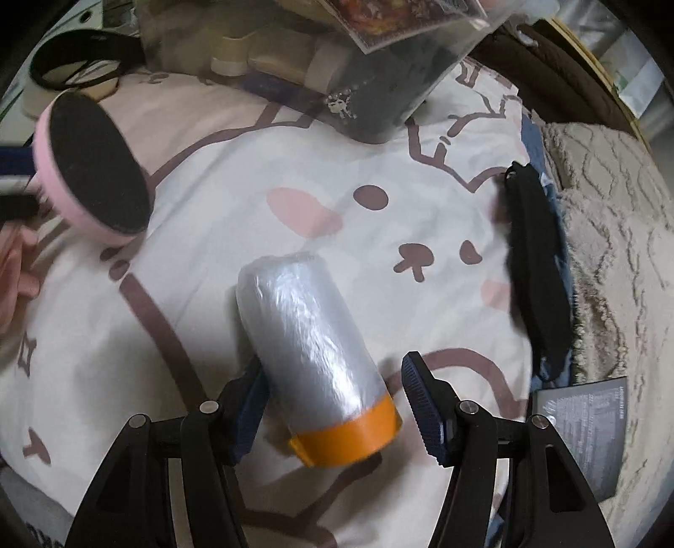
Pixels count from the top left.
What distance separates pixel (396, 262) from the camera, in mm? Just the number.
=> 152
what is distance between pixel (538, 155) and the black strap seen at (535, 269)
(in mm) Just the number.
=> 333
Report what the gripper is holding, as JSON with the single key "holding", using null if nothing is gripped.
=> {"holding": null}
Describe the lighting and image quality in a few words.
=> Dim indoor light, slightly soft, dark corners
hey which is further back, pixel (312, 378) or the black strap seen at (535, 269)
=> black strap seen at (535, 269)
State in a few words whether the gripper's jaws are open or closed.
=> Open
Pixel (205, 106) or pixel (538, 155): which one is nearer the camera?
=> pixel (205, 106)
